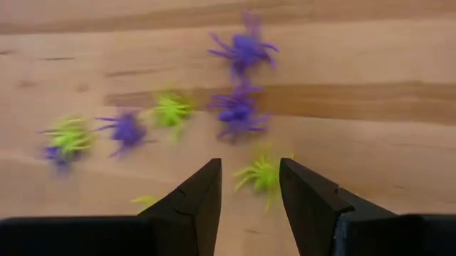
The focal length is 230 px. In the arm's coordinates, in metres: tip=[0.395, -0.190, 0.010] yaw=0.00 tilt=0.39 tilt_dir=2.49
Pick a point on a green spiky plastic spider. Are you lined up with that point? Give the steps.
Green spiky plastic spider: at (261, 173)
Spot straight below the gripper: (260, 159)
Gap right in the picture ≈ 0.001 m
Gap up in the picture ≈ -0.007 m
Picture right, in the arm's axes = (cos(yaw), sin(yaw)) = (cos(0.00), sin(0.00)) = (1.000, 0.000)
Picture up, in the arm's axes = (-sin(yaw), cos(yaw)) = (0.000, 1.000)
Move = gap right × picture right + gap up × picture up = 0.001 × (1.000, 0.000) + (-0.007) × (0.000, 1.000) = (0.001, -0.007) m
Target = tip + move = (0.395, -0.190) + (0.001, -0.007) = (0.396, -0.197) m
Length of the move = √(0.001² + (-0.007)²) = 0.007 m
Lined up (within 0.02 m)? 0.007 < 0.02, so yes
